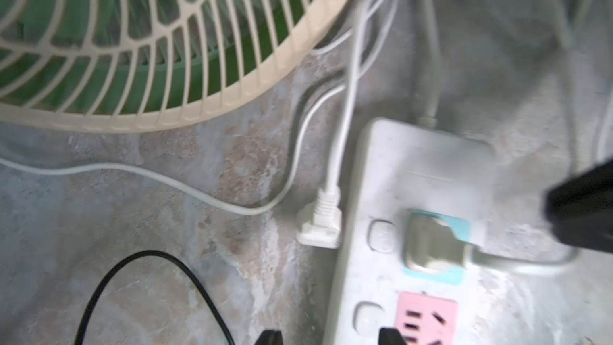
### To set a cup down as far from the power strip as possible, which side of the image should it go on, left or right?
1: left
2: right
1

### With image x growing to the right, if the target is the white plug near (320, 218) and the gripper is at the power strip, is the error (target x minus gripper x) negative or positive?
1: negative
2: positive
1

